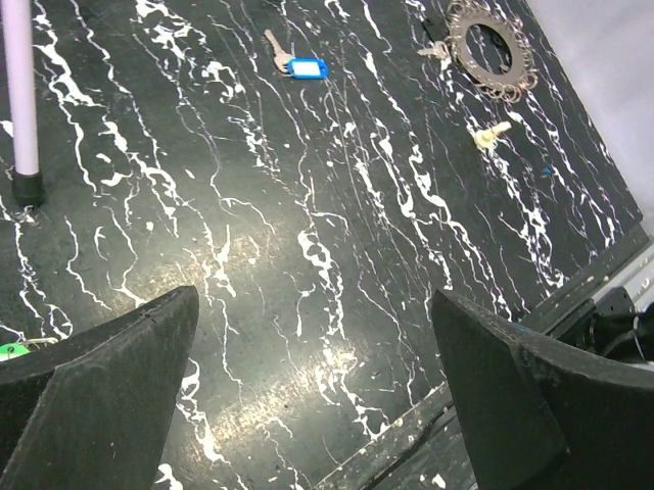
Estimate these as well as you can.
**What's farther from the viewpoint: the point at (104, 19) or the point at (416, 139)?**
the point at (416, 139)

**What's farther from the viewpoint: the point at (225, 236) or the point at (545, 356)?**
the point at (225, 236)

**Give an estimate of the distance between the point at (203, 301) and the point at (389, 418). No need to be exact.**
8 inches

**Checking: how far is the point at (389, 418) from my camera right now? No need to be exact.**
15 inches

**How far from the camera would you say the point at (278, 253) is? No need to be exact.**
15 inches

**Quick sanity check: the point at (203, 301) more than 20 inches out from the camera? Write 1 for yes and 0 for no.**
0

